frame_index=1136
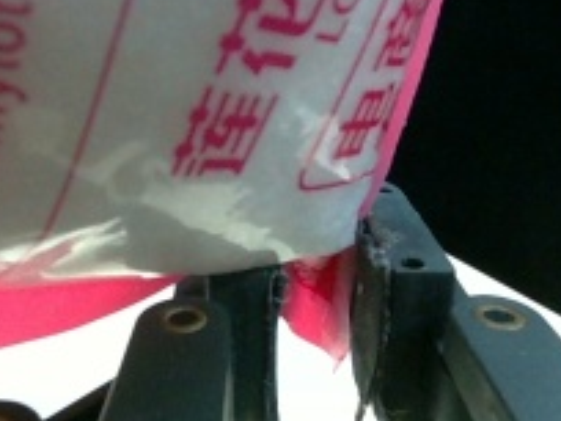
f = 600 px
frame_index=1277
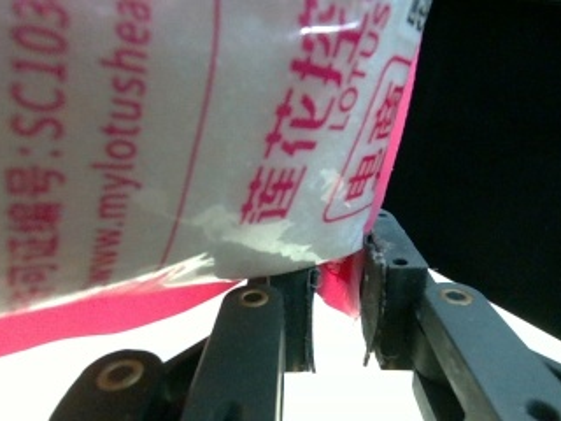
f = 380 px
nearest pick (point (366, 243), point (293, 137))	Point (293, 137)
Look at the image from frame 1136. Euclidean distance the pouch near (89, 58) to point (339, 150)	33 mm
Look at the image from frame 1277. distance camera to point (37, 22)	38 mm
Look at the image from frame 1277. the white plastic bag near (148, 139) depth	47 mm
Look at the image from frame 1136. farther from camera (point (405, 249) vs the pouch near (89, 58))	Point (405, 249)
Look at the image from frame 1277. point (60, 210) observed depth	49 mm
